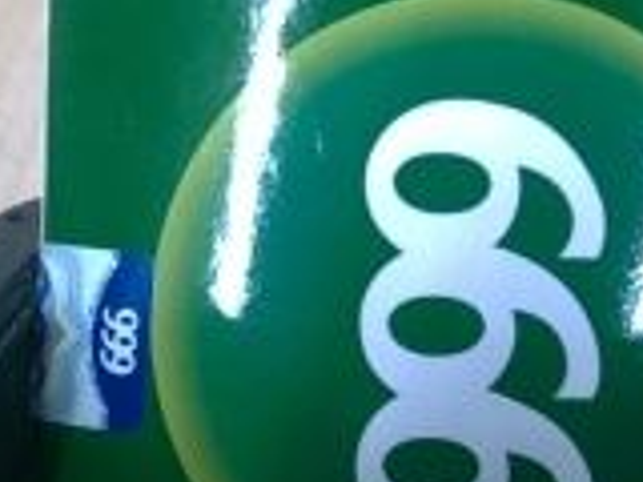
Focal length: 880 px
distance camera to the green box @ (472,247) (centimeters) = 6.6
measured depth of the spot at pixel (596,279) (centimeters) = 6.6
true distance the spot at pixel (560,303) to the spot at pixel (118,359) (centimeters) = 3.5
